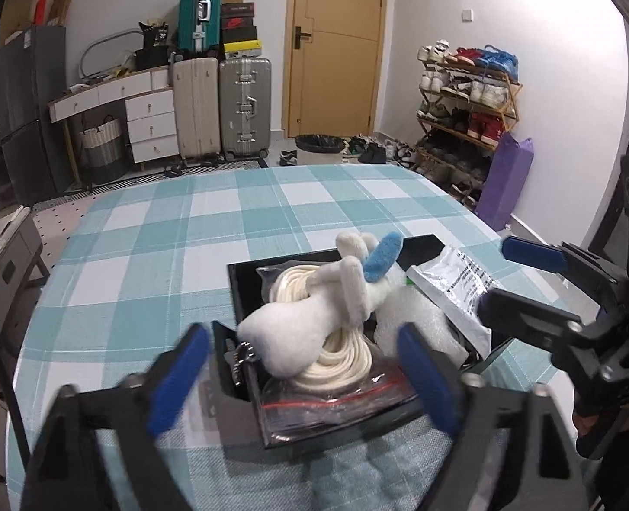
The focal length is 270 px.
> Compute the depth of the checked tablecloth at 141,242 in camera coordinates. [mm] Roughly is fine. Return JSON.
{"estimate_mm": 290}
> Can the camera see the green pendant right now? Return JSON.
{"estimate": false}
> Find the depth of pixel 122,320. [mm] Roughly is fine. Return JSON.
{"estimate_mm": 198}
